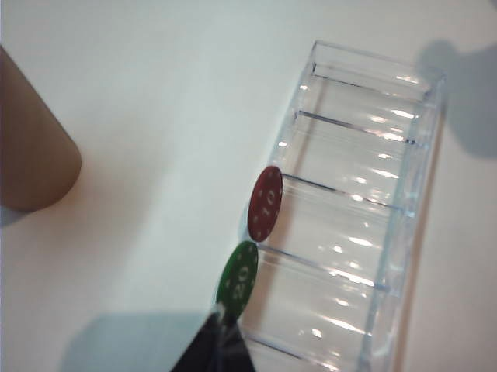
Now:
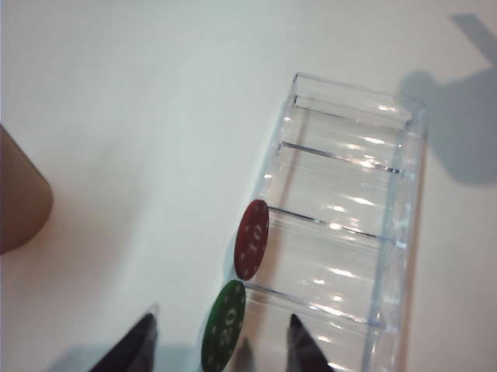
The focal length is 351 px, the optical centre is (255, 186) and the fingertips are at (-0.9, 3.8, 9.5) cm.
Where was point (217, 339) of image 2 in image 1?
[230, 293]
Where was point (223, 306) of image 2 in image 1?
[236, 263]
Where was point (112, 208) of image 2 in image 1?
[136, 171]
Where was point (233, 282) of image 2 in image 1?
[246, 242]
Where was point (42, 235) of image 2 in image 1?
[71, 195]
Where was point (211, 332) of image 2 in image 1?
[225, 285]
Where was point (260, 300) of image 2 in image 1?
[272, 261]
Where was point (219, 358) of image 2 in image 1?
[232, 309]
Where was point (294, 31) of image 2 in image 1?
out of view
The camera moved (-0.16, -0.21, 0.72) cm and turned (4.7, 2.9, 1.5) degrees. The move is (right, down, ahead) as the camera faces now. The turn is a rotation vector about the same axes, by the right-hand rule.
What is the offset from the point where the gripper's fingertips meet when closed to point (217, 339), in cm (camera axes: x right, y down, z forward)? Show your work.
Match in image 1: (230, 293)
Lens distortion: small
Corrected for the turn = (230, 293) rotated by (-4.7, -2.9, -1.5) degrees = (214, 327)
Shift in y = 327 - 339 = -12 px
Pixels from centre = 327 - 186 = 141 px
Depth = (focal length · move down - pixels from centre · move ahead) / shift = (351 · (-0.21) - 141 · 0.72) / (-12) = (-73.71 - 101.52) / (-12) = -175.23 / (-12) = 14.6 cm
Right of the camera = (x - centre x) · depth / focal length = (217 - 255) · 14.6 / 351 = -1.6 cm
Down from the camera = (y - centre y) · depth / focal length = (339 - 186) · 14.6 / 351 = 6.4 cm
From the fingertips = (right, down, depth) - fingertips = (-1.6, 6.4, 14.6) - (-0.9, 3.8, 9.5) = (-0.7, 2.6, 5.1) cm
Between the fingers? no
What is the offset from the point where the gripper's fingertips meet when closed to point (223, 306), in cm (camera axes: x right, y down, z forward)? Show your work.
Match in image 1: (236, 263)
Lens distortion: small
Corrected for the turn = (236, 263) rotated by (-4.7, -2.9, -1.5) degrees = (220, 295)
Shift in y = 295 - 306 = -11 px
Pixels from centre = 295 - 186 = 109 px
Depth = (focal length · move down - pixels from centre · move ahead) / shift = (351 · (-0.21) - 109 · 0.72) / (-11) = (-73.71 - 78.48) / (-11) = -152.19 / (-11) = 13.8 cm
Right of the camera = (x - centre x) · depth / focal length = (223 - 255) · 13.8 / 351 = -1.3 cm
Down from the camera = (y - centre y) · depth / focal length = (306 - 186) · 13.8 / 351 = 4.7 cm
From the fingertips = (right, down, depth) - fingertips = (-1.3, 4.7, 13.8) - (-0.9, 3.8, 9.5) = (-0.4, 0.9, 4.3) cm
Between the fingers? no
